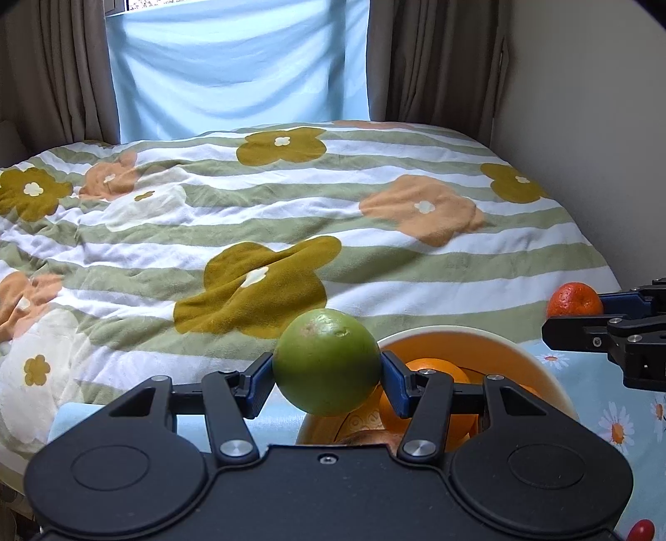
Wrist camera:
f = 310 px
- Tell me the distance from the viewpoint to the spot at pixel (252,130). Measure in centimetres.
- Roughly 94.8 cm
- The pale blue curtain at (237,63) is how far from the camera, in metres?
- Roughly 0.993 m
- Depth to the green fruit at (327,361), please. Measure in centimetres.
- Roughly 12.3 cm
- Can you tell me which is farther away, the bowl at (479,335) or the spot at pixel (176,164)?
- The spot at pixel (176,164)
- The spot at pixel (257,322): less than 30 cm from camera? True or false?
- False
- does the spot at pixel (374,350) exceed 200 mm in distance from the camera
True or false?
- False
